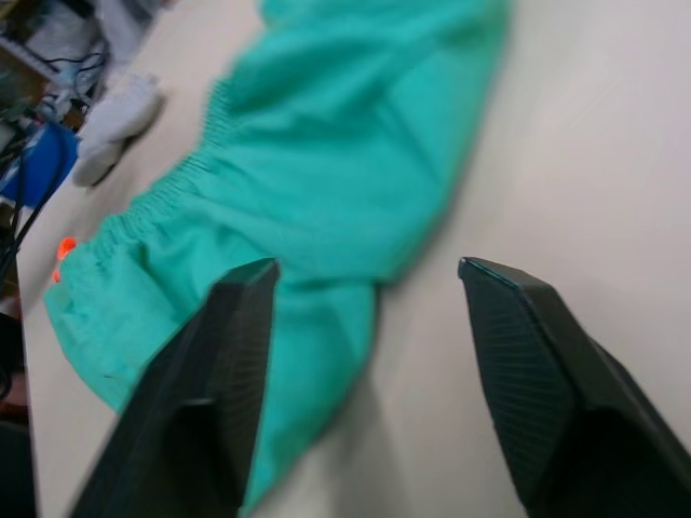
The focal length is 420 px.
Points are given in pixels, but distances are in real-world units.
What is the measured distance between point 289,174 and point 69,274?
0.152 meters

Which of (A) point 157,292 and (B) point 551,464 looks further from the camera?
(A) point 157,292

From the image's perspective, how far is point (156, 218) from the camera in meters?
0.227

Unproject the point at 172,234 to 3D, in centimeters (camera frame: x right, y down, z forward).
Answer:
(-8.9, -1.1, 21.6)

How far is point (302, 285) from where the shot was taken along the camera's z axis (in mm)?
139

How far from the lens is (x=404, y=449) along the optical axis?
0.121 m

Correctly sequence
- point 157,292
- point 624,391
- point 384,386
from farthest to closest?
point 157,292 > point 384,386 > point 624,391

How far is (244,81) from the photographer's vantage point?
197 mm

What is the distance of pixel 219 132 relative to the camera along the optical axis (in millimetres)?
216

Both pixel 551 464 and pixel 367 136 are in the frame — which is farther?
pixel 367 136

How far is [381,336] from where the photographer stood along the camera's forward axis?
0.457 feet

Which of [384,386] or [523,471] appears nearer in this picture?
[523,471]

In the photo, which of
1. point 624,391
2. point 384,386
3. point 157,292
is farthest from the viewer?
point 157,292

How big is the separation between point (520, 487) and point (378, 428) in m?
0.062

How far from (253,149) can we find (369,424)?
0.133m

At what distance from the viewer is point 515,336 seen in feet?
0.241

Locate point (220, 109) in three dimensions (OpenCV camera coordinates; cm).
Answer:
(-6.4, -7.5, 21.5)

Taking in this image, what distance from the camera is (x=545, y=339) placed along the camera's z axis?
2.54 inches

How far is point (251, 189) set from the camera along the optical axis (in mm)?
191

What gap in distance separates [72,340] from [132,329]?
0.047m

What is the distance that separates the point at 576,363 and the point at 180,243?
0.188 meters

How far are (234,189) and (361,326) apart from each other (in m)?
0.098

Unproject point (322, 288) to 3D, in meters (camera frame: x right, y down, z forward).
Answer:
(-0.008, 0.011, 0.140)
